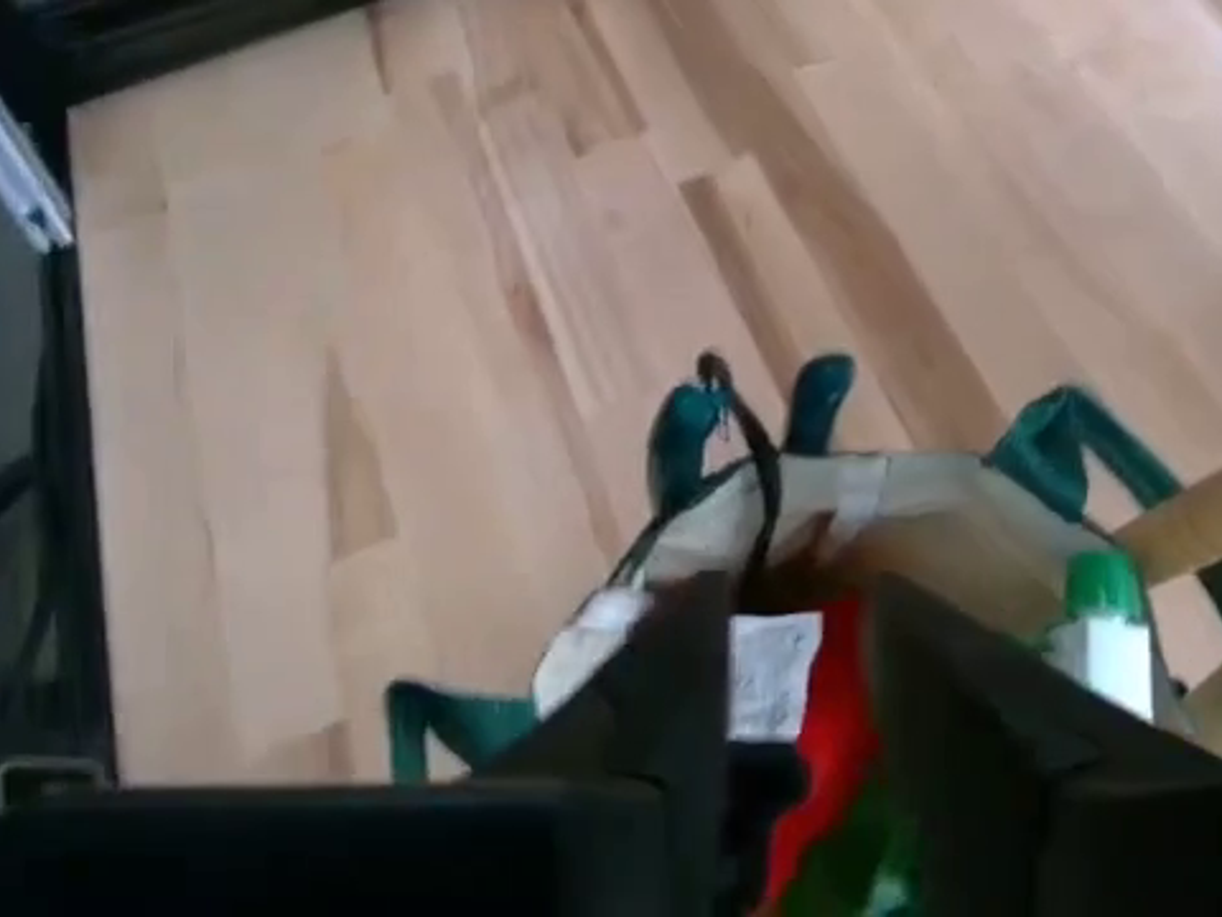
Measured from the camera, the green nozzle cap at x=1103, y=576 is 0.18 meters away.
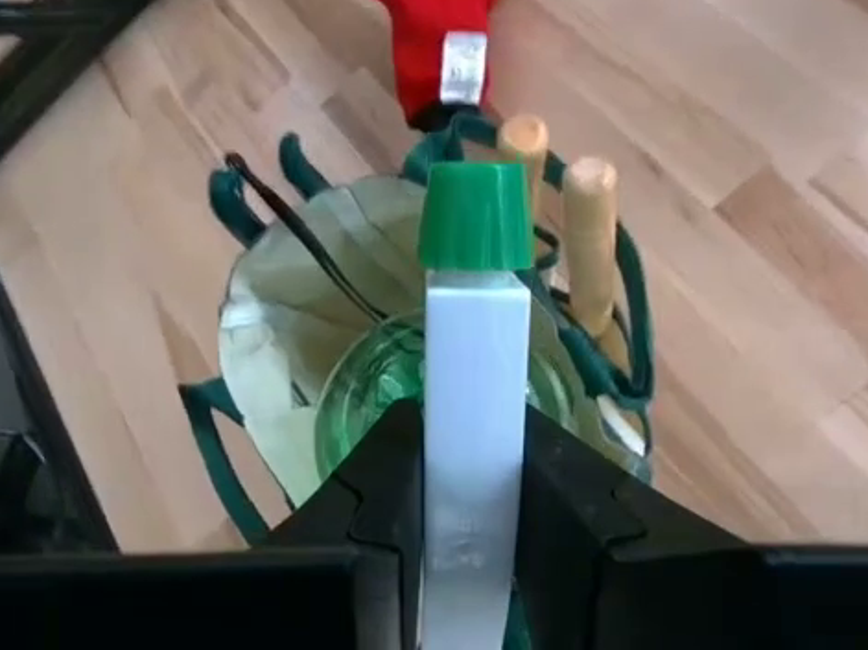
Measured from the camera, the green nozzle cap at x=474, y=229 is 0.08 meters away.
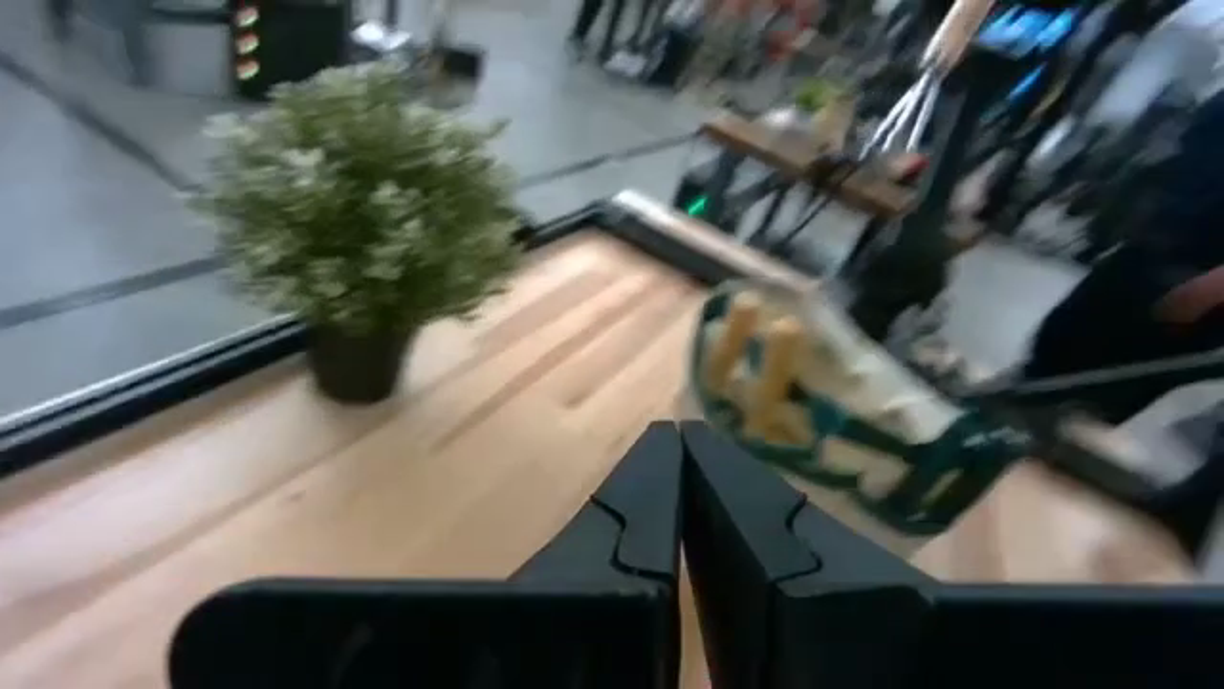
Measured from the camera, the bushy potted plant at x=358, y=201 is 0.33 meters away.
